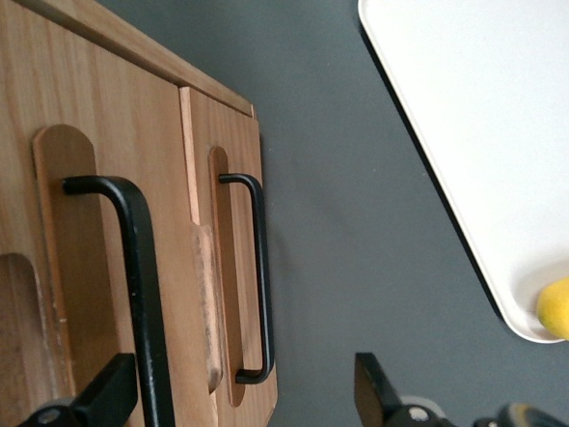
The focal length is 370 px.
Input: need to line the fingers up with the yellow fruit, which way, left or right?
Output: right
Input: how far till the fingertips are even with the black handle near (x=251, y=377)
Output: 133 mm
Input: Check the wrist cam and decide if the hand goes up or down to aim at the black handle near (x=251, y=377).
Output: down
